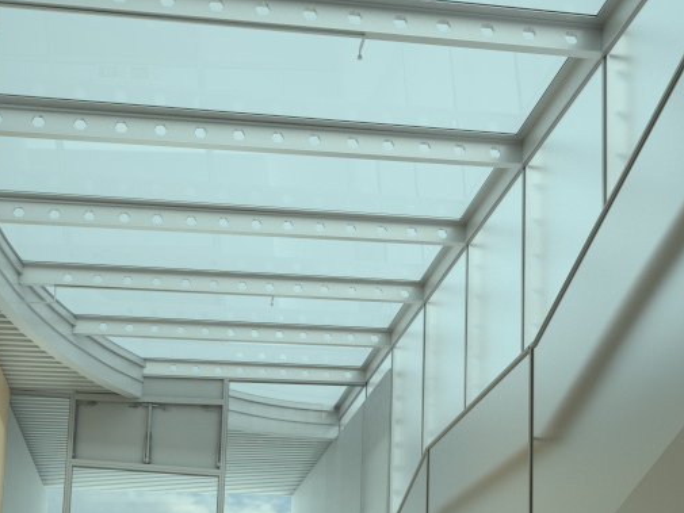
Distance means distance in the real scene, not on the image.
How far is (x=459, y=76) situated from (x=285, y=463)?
782 cm

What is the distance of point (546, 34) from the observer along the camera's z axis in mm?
8483

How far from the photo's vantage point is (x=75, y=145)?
10.1 m

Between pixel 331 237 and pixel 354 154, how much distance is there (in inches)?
67.4

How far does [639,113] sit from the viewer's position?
25.3 ft

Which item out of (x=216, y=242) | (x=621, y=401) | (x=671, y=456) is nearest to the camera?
(x=671, y=456)

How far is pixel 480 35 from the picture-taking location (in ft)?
27.5

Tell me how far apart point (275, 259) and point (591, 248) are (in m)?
8.92

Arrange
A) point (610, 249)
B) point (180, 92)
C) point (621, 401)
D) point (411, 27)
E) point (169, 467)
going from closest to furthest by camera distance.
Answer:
point (621, 401)
point (610, 249)
point (411, 27)
point (180, 92)
point (169, 467)

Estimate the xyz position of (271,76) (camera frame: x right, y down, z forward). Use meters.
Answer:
(-0.50, -1.25, 9.14)

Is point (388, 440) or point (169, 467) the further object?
point (169, 467)

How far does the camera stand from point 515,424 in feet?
13.9

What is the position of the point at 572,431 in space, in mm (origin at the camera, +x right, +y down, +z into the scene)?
(733, 541, 3644)

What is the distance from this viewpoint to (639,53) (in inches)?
309

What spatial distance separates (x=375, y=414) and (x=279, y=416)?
4.89ft

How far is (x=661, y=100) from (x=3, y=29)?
6.14 meters

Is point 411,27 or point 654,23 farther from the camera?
point 411,27

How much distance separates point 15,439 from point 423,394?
5753mm

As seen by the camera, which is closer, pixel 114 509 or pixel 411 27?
pixel 411 27

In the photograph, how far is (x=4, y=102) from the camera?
942cm

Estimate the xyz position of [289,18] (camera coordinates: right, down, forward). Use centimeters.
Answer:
(-33, -146, 815)

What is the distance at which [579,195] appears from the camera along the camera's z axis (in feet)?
28.3

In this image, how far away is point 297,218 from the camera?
1141 centimetres
